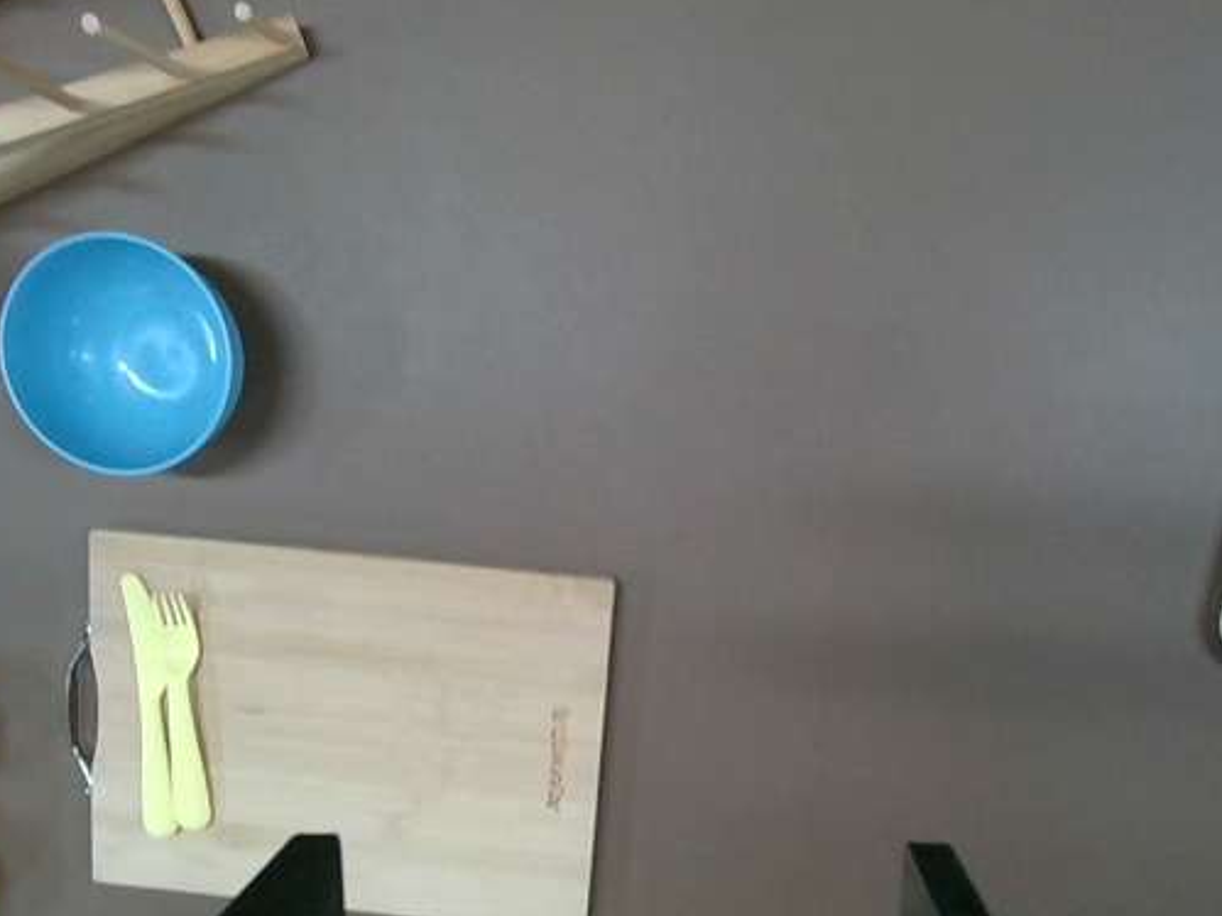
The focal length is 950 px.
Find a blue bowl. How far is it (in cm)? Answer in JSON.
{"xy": [118, 351], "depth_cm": 56.8}
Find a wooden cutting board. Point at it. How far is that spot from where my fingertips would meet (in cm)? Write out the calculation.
Where the fingertips would meet: pixel (624, 896), depth ≈ 16.4 cm
Wooden cutting board: pixel (383, 738), depth ≈ 60.5 cm
Ahead = object depth − fingertip depth = 60.5 − 16.4 = 44.1 cm
Right of the fingertips ≈ -18.1 cm
Down from the fingertips ≈ 6.6 cm
Total distance = √(ahead² + right² + down²) = √(44.1² + (-18.1)² + 6.6²) = 48.1 cm
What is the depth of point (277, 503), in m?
0.595
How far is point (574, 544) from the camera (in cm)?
59.5
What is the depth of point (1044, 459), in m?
0.582
